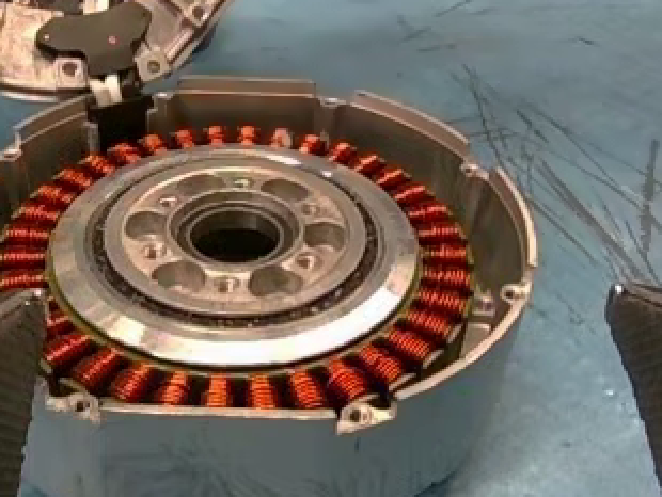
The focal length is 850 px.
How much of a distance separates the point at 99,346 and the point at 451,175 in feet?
0.238

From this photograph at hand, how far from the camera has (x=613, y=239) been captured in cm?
19.7

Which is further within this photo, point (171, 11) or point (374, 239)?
point (171, 11)

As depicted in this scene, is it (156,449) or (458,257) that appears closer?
(156,449)

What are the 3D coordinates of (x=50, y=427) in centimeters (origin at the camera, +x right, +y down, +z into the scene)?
(-3.6, 2.3, 10.6)

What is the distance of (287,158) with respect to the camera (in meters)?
0.158

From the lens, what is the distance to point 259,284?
13.4cm

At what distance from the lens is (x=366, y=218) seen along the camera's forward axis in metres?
0.146

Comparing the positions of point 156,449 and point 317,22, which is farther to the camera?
point 317,22

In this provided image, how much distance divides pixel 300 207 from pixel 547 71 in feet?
0.483

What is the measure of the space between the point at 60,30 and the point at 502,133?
122 mm

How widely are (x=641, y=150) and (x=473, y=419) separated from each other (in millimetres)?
134

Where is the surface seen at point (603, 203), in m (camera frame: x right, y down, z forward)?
(0.065, -0.011, 0.207)

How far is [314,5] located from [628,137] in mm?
117

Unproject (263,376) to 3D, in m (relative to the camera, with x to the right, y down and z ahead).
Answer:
(-0.010, 0.018, 0.119)

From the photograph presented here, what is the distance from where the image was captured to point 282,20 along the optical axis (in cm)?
27.9

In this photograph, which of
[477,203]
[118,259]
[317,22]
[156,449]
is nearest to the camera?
[156,449]

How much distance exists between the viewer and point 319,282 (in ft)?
0.432

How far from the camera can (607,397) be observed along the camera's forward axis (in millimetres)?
157

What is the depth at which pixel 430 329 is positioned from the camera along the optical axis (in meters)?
0.129

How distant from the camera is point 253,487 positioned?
0.360 ft

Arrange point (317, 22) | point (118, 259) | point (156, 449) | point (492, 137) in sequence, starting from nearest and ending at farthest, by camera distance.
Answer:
point (156, 449) → point (118, 259) → point (492, 137) → point (317, 22)

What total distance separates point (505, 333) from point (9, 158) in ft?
0.299
